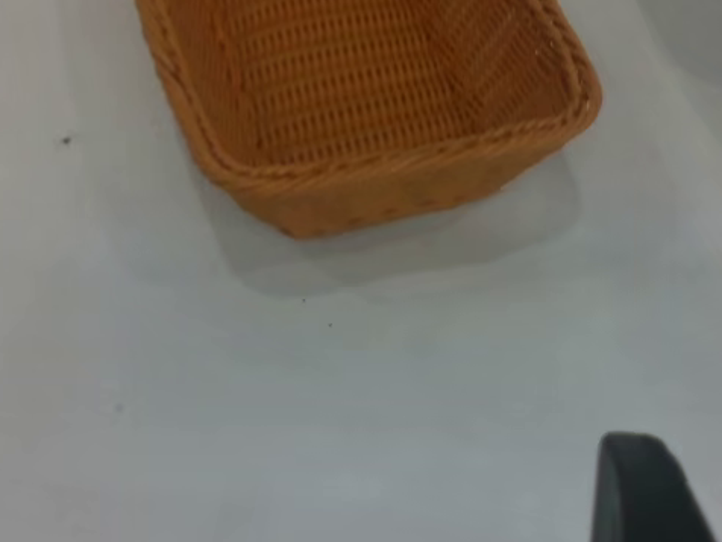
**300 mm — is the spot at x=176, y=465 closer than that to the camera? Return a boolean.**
False

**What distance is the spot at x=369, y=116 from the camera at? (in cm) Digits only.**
52.7

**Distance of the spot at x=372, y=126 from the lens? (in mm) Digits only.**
523

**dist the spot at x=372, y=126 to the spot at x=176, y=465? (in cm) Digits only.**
21.5

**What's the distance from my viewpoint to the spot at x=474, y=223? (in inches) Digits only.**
20.0

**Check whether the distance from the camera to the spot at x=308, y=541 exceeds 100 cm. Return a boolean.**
False

